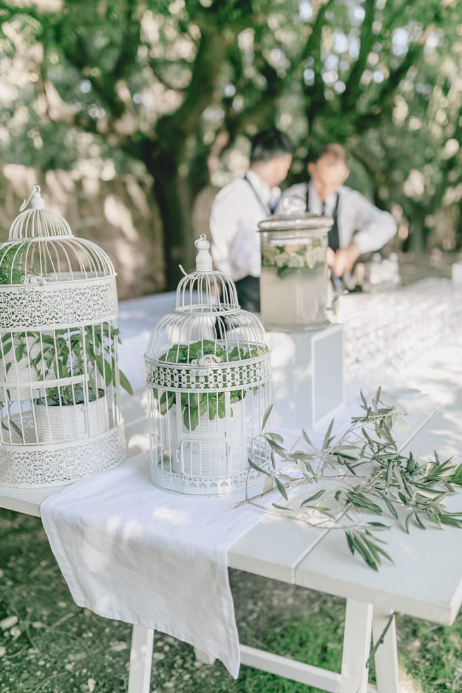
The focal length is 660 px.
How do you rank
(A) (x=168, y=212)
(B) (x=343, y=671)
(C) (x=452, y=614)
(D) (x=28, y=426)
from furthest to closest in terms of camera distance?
(A) (x=168, y=212) > (D) (x=28, y=426) > (B) (x=343, y=671) > (C) (x=452, y=614)

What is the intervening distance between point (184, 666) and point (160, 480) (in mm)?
939

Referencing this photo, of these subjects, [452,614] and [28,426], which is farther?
[28,426]

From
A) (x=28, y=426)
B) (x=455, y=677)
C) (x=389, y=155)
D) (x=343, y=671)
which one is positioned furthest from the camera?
(x=389, y=155)

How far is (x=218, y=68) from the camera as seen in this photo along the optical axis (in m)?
3.61

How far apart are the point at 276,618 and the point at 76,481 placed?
3.68ft

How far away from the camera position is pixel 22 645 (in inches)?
78.5

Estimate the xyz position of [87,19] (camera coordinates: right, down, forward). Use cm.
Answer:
(-73, -167, 338)

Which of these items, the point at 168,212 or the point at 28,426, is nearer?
the point at 28,426

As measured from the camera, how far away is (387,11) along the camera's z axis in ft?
13.4

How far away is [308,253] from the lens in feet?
5.41

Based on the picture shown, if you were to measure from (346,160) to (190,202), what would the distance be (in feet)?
5.27

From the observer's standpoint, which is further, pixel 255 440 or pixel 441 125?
pixel 441 125

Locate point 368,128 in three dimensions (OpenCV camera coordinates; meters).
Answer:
(1.01, -1.59, 4.84)

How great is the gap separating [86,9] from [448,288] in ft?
7.51

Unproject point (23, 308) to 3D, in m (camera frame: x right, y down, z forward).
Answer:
(-0.37, -0.07, 1.17)

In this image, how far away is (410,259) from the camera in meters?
6.98

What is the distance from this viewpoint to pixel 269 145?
7.93 ft

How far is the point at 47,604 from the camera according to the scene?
7.22 ft

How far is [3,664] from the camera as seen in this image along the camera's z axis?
1902 millimetres

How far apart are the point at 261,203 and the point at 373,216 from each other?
0.73 metres

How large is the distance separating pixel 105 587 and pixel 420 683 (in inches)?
42.7

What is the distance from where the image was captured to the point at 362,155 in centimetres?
643
